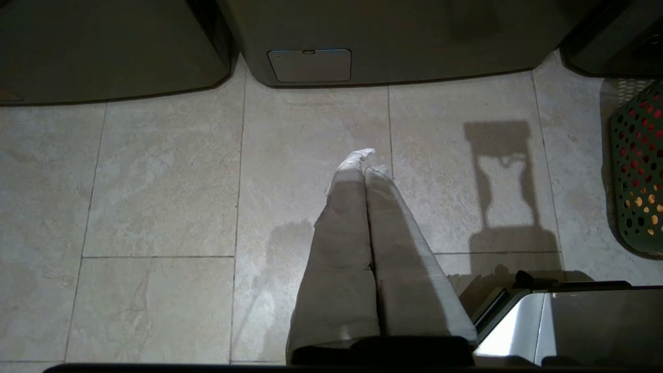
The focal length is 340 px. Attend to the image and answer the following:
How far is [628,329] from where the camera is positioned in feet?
1.435

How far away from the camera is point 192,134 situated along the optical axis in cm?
78.1

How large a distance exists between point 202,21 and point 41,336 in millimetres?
719

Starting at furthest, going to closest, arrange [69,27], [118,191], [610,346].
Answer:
1. [118,191]
2. [69,27]
3. [610,346]

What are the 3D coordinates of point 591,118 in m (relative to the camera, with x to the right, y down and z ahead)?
(0.583, -0.156, 0.750)

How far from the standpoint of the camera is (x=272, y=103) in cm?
79.3

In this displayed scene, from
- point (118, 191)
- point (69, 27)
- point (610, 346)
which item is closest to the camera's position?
point (610, 346)

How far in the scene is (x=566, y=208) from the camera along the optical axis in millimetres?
707

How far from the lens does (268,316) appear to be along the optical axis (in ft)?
2.246

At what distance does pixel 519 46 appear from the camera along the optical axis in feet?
2.213

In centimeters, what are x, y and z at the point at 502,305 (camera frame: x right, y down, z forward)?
(22.8, 15.7, 44.8)

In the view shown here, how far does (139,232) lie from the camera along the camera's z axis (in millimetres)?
732

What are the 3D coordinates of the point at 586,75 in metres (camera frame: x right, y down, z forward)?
(0.589, -0.261, 0.773)

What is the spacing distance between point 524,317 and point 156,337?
0.669m

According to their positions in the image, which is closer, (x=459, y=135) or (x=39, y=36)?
(x=39, y=36)

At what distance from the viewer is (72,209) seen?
0.750m

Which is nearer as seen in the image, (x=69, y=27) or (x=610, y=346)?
(x=610, y=346)

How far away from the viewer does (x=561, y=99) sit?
76.5 centimetres

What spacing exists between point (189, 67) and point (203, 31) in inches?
3.64

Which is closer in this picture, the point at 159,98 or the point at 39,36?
the point at 39,36

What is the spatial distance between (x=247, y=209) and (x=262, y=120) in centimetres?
21.1

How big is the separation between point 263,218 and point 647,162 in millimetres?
744

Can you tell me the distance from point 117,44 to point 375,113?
1.731 feet
